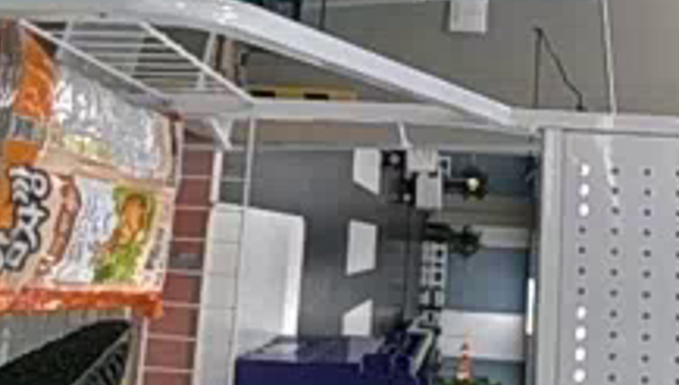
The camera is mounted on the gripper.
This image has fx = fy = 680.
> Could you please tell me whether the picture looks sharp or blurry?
The picture looks rather soft and blurry, with little fine detail.
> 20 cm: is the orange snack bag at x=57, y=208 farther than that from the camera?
Yep.
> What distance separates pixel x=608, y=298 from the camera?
Maybe 51.7 cm.
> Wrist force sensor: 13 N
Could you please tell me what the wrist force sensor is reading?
It reads 13 N.
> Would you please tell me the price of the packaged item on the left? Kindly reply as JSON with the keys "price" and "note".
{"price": null, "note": "I'm sorry, the price can't be told from this photo."}
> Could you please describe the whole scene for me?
The view appears turned on its side, with a printed snack bag by a white wire rack on the left and a panel with rows of holes on the right. Between them there is a view of a dark paved area with white markings, and a dark blue object sits near the bottom.
